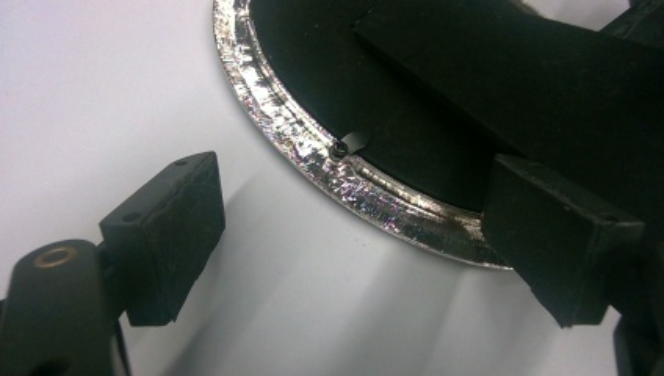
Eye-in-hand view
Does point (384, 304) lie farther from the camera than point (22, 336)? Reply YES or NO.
YES

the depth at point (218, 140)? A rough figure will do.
0.12m, roughly.

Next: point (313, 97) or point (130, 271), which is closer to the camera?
The closer one is point (130, 271).

